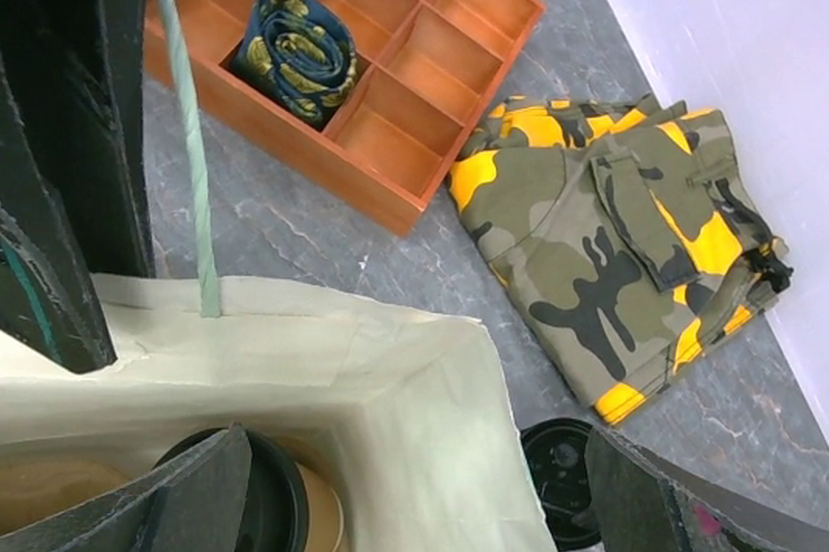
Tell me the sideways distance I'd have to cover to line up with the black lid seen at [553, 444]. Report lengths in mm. Right by 95 millimeters.
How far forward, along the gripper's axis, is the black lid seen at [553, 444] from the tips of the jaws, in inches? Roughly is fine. About 6 inches.
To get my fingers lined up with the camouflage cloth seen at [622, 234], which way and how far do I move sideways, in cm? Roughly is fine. Right by 17 centimeters.
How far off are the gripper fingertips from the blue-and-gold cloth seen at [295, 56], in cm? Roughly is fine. About 38 centimeters.
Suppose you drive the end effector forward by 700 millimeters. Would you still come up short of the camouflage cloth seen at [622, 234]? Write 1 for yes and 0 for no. 0
